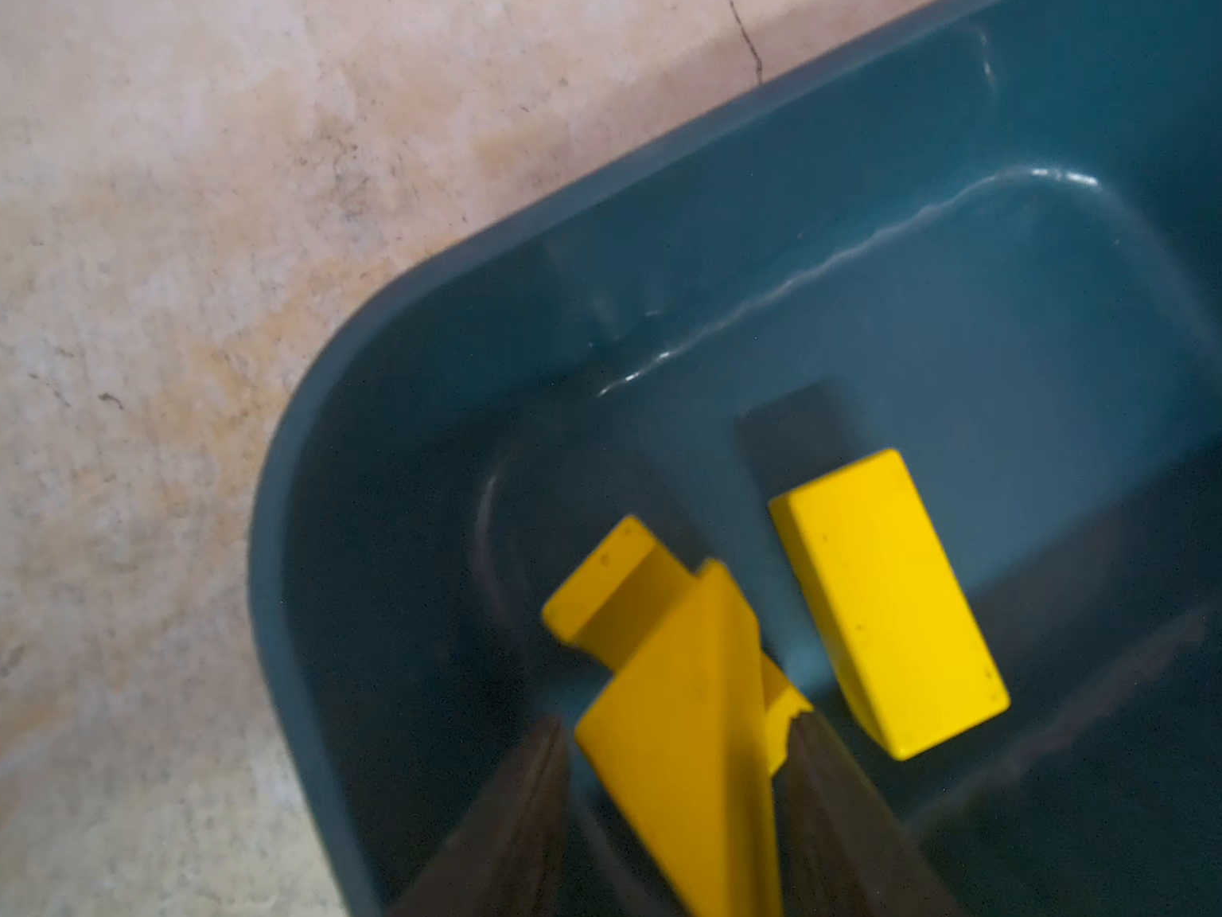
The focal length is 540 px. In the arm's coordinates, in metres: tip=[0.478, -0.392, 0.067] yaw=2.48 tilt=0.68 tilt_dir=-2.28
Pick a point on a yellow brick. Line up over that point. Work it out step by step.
Yellow brick: at (888, 603)
Where the gripper would land: (672, 741)
Offset right in the image ≈ 0.048 m
Offset up in the image ≈ 0.020 m
Image right, in the arm's axes = (cos(yaw), sin(yaw)) = (cos(2.48), sin(2.48)) = (-0.789, 0.614)
Image up, in the arm's axes = (-sin(yaw), cos(yaw)) = (-0.614, -0.789)
Move = offset right × image right + offset up × image up = 0.048 × (-0.789, 0.614) + 0.020 × (-0.614, -0.789) = (-0.050, 0.014) m
Goal = tip + move = (0.478, -0.392) + (-0.050, 0.014) = (0.428, -0.378) m
Distance to move = √((-0.050)² + 0.014²) = 0.052 m
Lined up to begin with (within 0.02 m)? 0.052 ≥ 0.02, so no
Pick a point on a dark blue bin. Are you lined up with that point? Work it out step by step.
Dark blue bin: at (480, 247)
Where the gripper would land: (672, 741)
Offset right in the image ≈ -0.033 m
Offset up in the image ≈ 0.078 m
Image right, in the arm's axes = (cos(yaw), sin(yaw)) = (cos(2.48), sin(2.48)) = (-0.789, 0.614)
Image up, in the arm's axes = (-sin(yaw), cos(yaw)) = (-0.614, -0.789)
Move = offset right × image right + offset up × image up = -0.033 × (-0.789, 0.614) + 0.078 × (-0.614, -0.789) = (-0.022, -0.082) m
Goal = tip + move = (0.478, -0.392) + (-0.022, -0.082) = (0.456, -0.474) m
Distance to move = √((-0.022)² + (-0.082)²) = 0.085 m
Lined up (within 0.02 m)? 0.085 ≥ 0.02, so no
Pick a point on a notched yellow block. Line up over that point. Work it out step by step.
Notched yellow block: at (611, 595)
Where the gripper would land: (672, 741)
Offset right in the image ≈ -0.013 m
Offset up in the image ≈ 0.022 m
Image right, in the arm's axes = (cos(yaw), sin(yaw)) = (cos(2.48), sin(2.48)) = (-0.789, 0.614)
Image up, in the arm's axes = (-sin(yaw), cos(yaw)) = (-0.614, -0.789)
Move = offset right × image right + offset up × image up = -0.013 × (-0.789, 0.614) + 0.022 × (-0.614, -0.789) = (-0.003, -0.025) m
Goal = tip + move = (0.478, -0.392) + (-0.003, -0.025) = (0.475, -0.417) m
Distance to move = √((-0.003)² + (-0.025)²) = 0.025 m
Lined up to begin with (within 0.02 m)? 0.025 ≥ 0.02, so no
